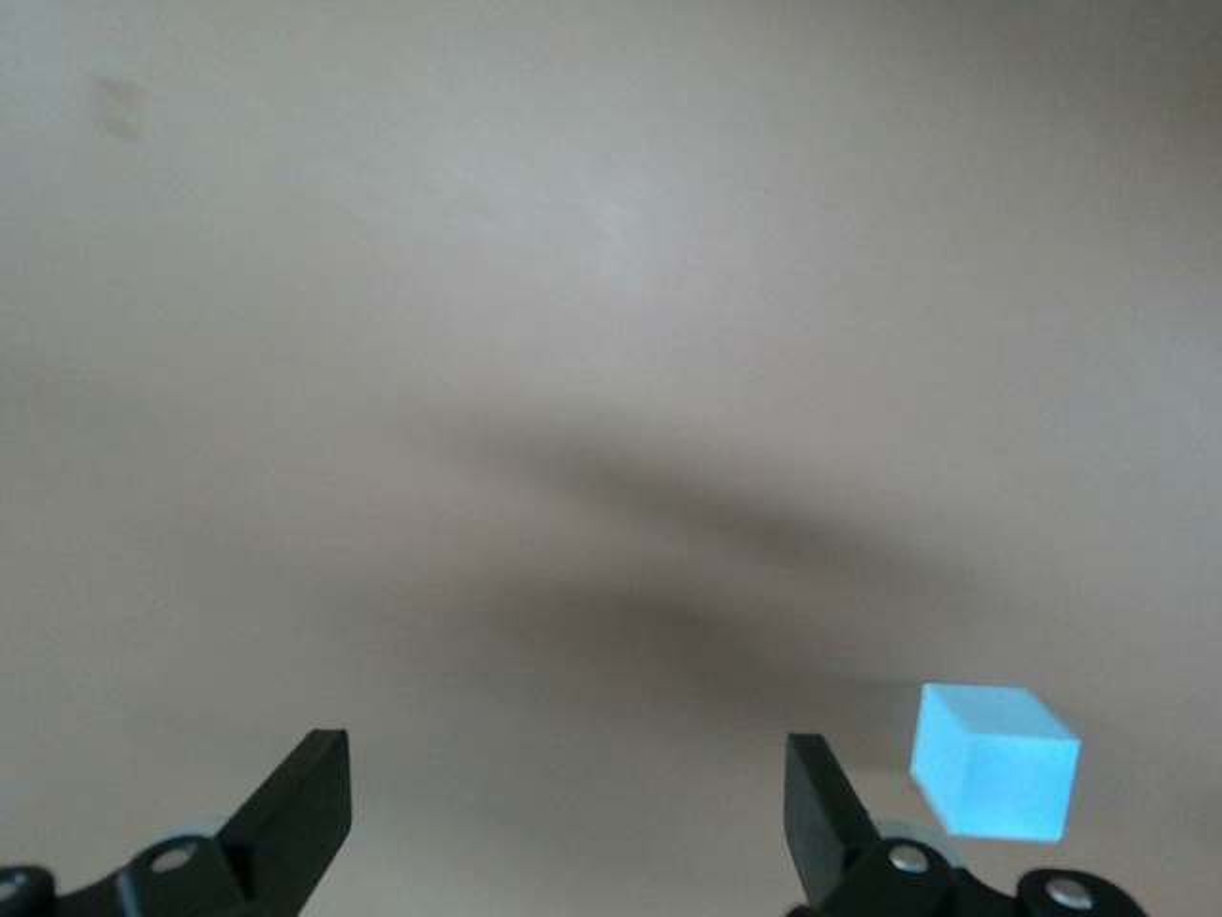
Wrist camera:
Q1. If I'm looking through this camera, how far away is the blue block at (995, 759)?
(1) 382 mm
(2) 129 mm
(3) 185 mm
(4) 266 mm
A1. (1)

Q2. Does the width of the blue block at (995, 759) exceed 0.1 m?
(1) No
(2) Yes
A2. (1)

